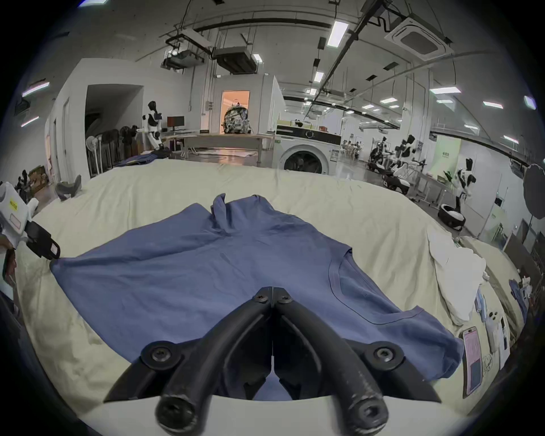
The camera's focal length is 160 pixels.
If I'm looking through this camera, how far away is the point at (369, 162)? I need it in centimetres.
561 cm.
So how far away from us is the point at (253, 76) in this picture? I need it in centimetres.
452 cm.
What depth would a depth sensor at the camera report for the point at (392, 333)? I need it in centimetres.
15 cm.
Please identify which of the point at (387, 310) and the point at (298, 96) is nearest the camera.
The point at (387, 310).
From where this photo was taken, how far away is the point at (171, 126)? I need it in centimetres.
399 cm.
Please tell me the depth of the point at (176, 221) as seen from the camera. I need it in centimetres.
34 cm.
